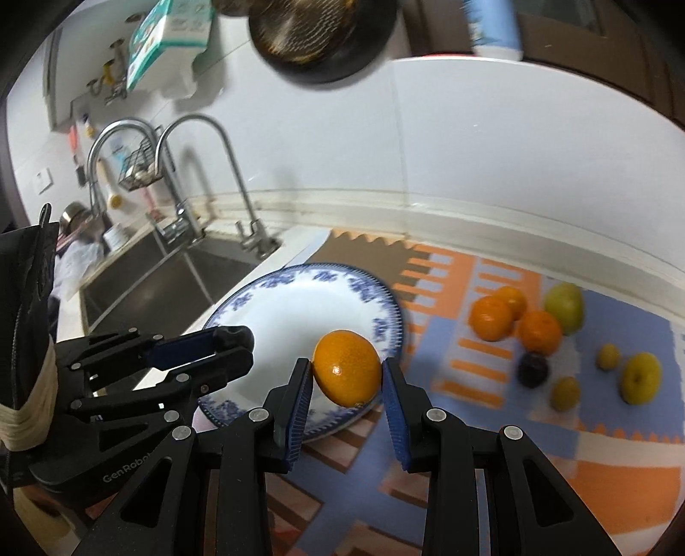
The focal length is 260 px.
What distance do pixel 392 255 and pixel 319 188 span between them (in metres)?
0.178

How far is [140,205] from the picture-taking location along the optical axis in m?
0.798

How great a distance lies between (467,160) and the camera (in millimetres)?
260

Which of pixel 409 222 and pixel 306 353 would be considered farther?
pixel 409 222

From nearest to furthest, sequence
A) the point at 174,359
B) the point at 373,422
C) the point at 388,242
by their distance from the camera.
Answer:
1. the point at 174,359
2. the point at 373,422
3. the point at 388,242

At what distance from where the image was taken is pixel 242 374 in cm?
15.0

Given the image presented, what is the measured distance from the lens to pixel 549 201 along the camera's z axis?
0.229m

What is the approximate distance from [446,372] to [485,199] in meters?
0.217

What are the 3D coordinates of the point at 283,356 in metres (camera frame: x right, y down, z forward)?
(-0.059, 0.058, 0.239)

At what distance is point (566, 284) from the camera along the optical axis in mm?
183

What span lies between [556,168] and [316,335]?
1.061 feet

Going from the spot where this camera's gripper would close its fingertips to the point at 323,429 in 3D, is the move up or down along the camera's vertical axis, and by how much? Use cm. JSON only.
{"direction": "down", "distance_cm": 5.8}

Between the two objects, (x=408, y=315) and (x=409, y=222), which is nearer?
(x=408, y=315)

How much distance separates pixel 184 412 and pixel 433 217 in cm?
33.3

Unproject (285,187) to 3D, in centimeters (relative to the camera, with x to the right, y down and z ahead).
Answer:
(-11.0, -19.4, 44.0)

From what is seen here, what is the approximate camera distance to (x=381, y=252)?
33.6 cm

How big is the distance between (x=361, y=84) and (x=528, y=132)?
0.207m

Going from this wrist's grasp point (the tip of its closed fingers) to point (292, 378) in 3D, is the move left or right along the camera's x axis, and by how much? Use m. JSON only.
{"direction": "left", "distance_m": 0.023}

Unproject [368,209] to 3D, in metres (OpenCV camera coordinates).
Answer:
(0.032, -0.124, 0.369)

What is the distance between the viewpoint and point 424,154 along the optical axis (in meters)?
0.284

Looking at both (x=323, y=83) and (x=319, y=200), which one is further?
(x=319, y=200)

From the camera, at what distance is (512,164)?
0.758 ft

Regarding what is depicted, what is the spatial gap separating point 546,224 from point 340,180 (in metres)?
0.297

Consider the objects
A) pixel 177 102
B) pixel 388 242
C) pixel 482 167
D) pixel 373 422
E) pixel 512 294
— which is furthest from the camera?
pixel 177 102

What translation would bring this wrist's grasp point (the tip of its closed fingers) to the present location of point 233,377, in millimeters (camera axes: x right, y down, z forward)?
(-70, 14, 15)

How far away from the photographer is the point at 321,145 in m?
0.348

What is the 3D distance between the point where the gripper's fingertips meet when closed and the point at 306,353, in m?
0.115
